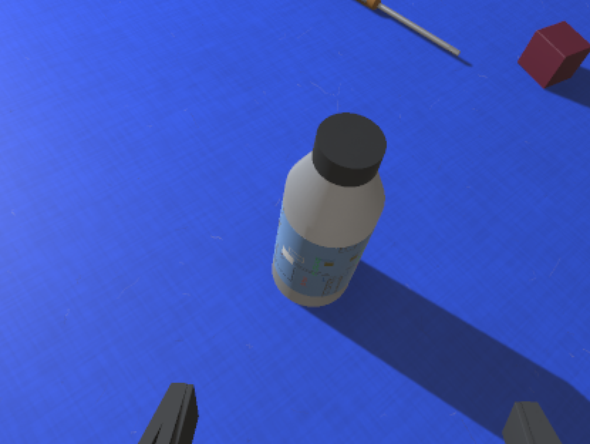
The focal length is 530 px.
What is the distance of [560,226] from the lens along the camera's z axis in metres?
0.363

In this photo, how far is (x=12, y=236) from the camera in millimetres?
315

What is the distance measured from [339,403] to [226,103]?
0.734ft

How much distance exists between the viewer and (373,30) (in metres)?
0.448

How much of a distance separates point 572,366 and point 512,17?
12.84 inches

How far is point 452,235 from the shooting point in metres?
0.349

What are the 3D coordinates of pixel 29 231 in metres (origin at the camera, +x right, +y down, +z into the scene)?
(-0.156, 0.005, 0.318)

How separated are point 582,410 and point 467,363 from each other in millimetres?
70

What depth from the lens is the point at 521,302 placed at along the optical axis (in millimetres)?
328

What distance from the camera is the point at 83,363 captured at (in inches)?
11.09

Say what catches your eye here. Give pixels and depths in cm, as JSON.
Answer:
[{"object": "cube", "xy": [553, 54], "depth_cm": 41.4}, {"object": "bottle", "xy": [330, 209], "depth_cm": 23.2}, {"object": "screwdriver", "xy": [376, 3], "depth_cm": 45.3}]

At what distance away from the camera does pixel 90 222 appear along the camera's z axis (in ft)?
1.066

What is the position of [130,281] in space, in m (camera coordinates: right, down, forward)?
(-0.095, 0.034, 0.308)

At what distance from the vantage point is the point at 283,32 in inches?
17.09
